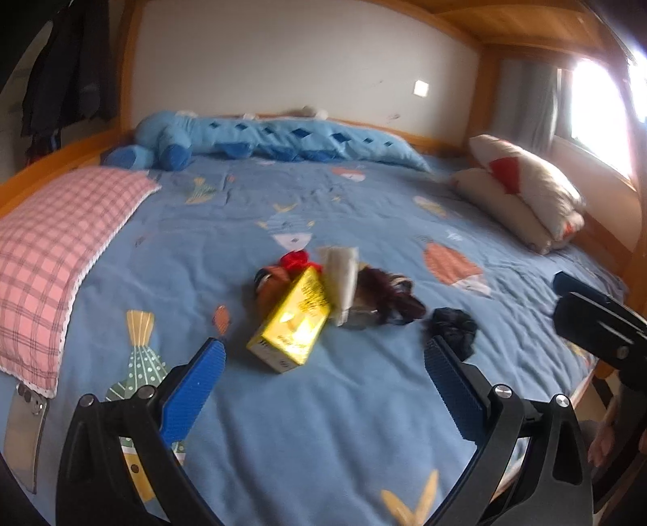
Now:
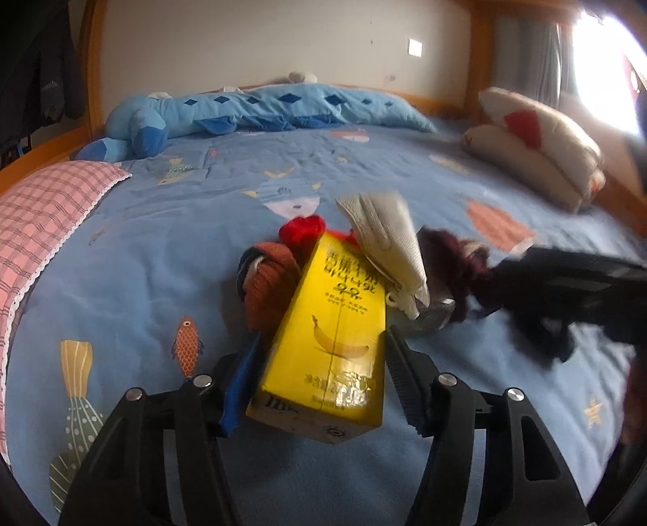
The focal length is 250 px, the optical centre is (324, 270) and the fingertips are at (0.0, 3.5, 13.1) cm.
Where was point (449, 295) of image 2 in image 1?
[376, 308]
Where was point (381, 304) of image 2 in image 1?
[325, 314]
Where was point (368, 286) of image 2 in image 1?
[323, 303]
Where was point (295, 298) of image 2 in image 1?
[281, 303]
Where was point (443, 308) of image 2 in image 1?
[370, 315]
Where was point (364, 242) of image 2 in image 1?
[325, 278]
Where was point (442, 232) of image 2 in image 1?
[377, 270]
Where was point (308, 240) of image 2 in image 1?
[297, 269]
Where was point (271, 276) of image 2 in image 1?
[274, 287]
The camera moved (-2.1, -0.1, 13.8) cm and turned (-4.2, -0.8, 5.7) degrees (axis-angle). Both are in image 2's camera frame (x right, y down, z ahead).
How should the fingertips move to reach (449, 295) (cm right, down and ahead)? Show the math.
Match in image 1: (376, 308)
Lens distortion: too large to triangulate
Depth by eye: about 15.7 cm
Right of the camera: about 8.6 cm
Down from the camera: about 1.7 cm
From the fingertips = (right, down, depth) - fingertips = (8.6, 1.7, 15.7) - (0.0, 3.5, 13.1) = (8.6, -1.8, 2.6) cm
Is that point where the fingertips would close? no
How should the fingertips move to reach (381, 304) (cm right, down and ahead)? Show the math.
Match in image 1: (325, 314)
Lens distortion: small
Corrected for the turn = (325, 314) rotated by (4.2, 0.8, -5.7) degrees = (332, 295)
Disparity in x = 332 - 381 = -49 px
Pixels from centre = 332 - 324 = 8 px
Depth = (focal length * move right - pixels from centre * move ahead) / disparity = (250 * (-2.1) - 8 * 13.8) / (-49) = (-525 - 110.4) / (-49) = -635.4 / (-49) = 13.0 cm
Right of the camera = (x - centre x) * depth / focal length = (381 - 324) * 13.0 / 250 = 3.0 cm
Down from the camera = (y - centre y) * depth / focal length = (304 - 270) * 13.0 / 250 = 1.8 cm
From the fingertips = (right, down, depth) - fingertips = (3.0, 1.8, 13.0) - (0.0, 3.5, 13.1) = (3.0, -1.7, -0.1) cm
Is that point where the fingertips would close? maybe
